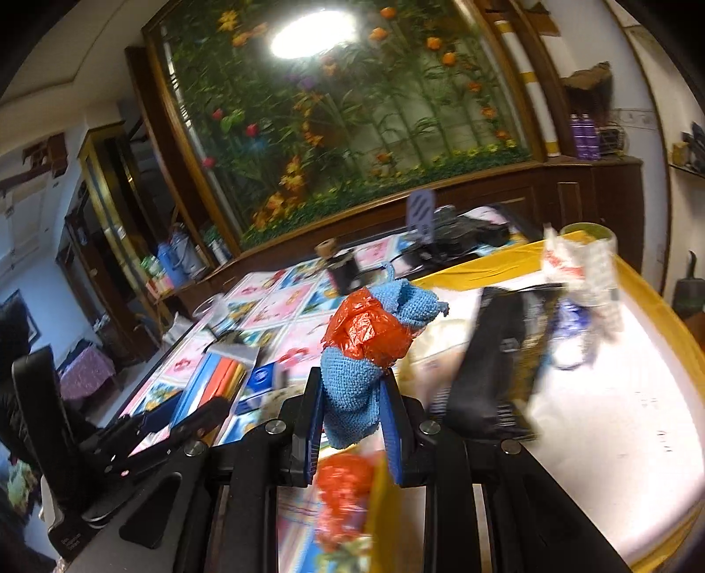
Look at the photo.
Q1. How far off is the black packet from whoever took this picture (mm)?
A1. About 126mm.

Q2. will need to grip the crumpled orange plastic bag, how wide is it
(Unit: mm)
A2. About 25mm.

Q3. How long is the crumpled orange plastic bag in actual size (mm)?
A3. About 35mm.

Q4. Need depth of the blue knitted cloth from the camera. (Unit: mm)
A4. About 107mm.

